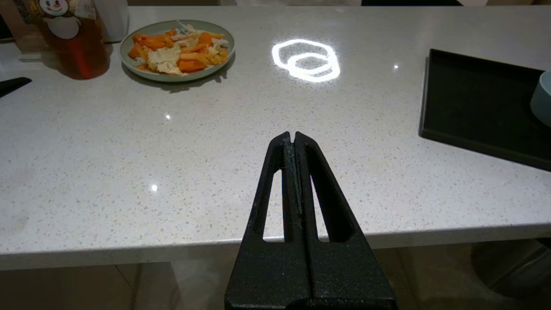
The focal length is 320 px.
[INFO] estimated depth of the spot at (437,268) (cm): 126
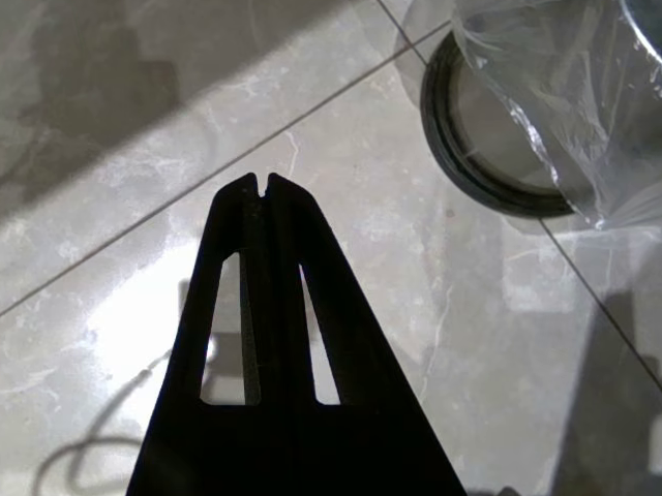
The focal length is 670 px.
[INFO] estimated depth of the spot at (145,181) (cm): 69
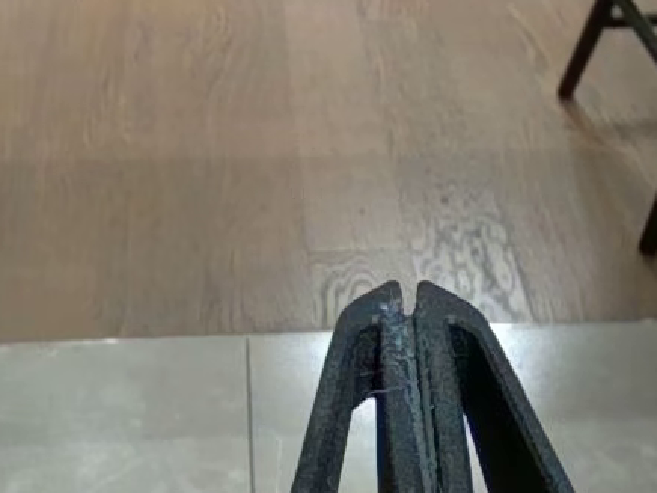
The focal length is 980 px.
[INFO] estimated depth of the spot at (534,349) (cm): 117
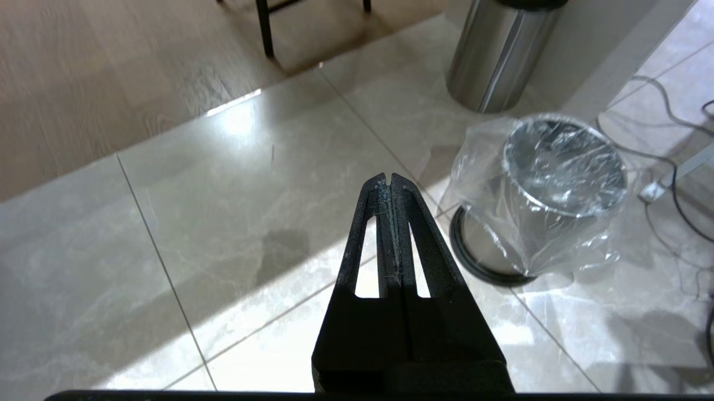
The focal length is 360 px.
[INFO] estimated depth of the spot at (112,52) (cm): 121
